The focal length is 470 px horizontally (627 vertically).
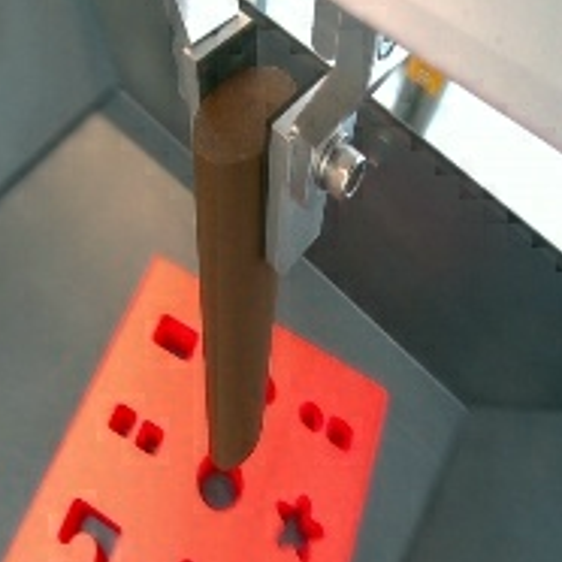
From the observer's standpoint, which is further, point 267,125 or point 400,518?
point 400,518

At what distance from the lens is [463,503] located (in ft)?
1.385

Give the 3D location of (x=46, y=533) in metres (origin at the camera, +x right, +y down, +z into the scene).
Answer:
(-0.172, 0.140, 0.327)

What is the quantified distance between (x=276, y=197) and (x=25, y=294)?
1.344 ft

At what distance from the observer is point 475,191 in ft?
1.317

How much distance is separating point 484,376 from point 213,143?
408mm

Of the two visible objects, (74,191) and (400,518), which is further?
(74,191)

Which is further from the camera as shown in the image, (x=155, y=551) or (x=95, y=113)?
(x=95, y=113)

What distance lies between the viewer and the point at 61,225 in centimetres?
48.6

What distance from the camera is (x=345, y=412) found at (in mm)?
408

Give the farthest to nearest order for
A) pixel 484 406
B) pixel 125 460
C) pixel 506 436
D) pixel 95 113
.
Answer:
pixel 95 113 > pixel 484 406 > pixel 506 436 > pixel 125 460

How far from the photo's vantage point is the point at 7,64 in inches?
19.21

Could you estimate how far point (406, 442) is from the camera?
46.0 centimetres

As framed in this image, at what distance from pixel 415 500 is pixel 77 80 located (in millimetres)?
502

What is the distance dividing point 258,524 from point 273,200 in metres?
0.278

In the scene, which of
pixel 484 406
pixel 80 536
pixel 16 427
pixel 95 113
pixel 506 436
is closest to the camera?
pixel 80 536

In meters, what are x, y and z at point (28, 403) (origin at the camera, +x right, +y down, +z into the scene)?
(-0.231, 0.084, 0.408)

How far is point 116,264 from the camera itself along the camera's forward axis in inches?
18.85

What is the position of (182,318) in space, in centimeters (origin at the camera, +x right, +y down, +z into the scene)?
(-8.8, 2.5, 41.4)

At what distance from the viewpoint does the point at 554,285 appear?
39.5 centimetres

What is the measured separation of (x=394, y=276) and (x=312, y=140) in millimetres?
374

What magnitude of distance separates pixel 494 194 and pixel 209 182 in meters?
0.332

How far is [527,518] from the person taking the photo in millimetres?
386
